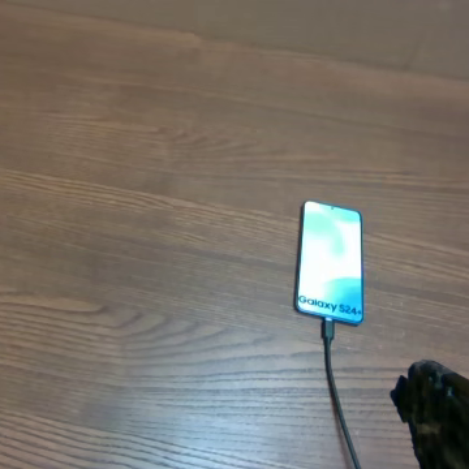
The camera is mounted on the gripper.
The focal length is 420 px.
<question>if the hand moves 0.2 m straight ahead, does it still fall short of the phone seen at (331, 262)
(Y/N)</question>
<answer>Y</answer>
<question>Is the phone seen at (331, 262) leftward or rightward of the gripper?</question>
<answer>Right</answer>
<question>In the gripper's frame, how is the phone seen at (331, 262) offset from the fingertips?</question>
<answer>Right: 0.185 m, down: 0.176 m and forward: 0.364 m</answer>
